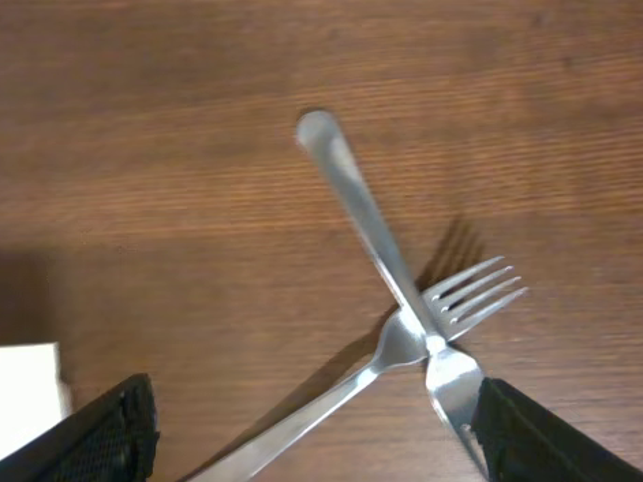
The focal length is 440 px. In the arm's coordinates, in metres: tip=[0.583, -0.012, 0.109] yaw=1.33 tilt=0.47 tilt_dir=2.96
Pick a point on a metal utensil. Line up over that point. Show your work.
Metal utensil: pixel (402, 351)
Going straight down, the gripper lands at: (322, 320)
Error right in the picture: about 0.037 m
Error up in the picture: about -0.013 m
Picture right, in the arm's axes = (cos(yaw), sin(yaw)) = (cos(1.33), sin(1.33)) = (0.238, 0.971)
Picture up, in the arm's axes = (-sin(yaw), cos(yaw)) = (-0.971, 0.238)
Move = error right * picture right + error up * picture up = 0.037 * (0.238, 0.971) + (-0.013) * (-0.971, 0.238) = (0.021, 0.033) m
Goal = tip + move = (0.583, -0.012) + (0.021, 0.033) = (0.604, 0.021) m
Distance to move = sqrt(0.021^2 + 0.033^2) = 0.039 m
Lined up to begin with (within 0.02 m)? 0.039 >= 0.02, so no
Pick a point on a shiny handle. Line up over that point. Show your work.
Shiny handle: pixel (320, 134)
Going straight down, the gripper lands at: (322, 320)
Error right in the picture: about -0.002 m
Error up in the picture: about 0.087 m
Picture right, in the arm's axes = (cos(yaw), sin(yaw)) = (cos(1.33), sin(1.33)) = (0.238, 0.971)
Picture up, in the arm's axes = (-sin(yaw), cos(yaw)) = (-0.971, 0.238)
Move = error right * picture right + error up * picture up = -0.002 * (0.238, 0.971) + 0.087 * (-0.971, 0.238) = (-0.085, 0.019) m
Goal = tip + move = (0.583, -0.012) + (-0.085, 0.019) = (0.498, 0.007) m
Distance to move = sqrt((-0.085)^2 + 0.019^2) = 0.087 m
Lined up to begin with (within 0.02 m)? 0.087 >= 0.02, so no
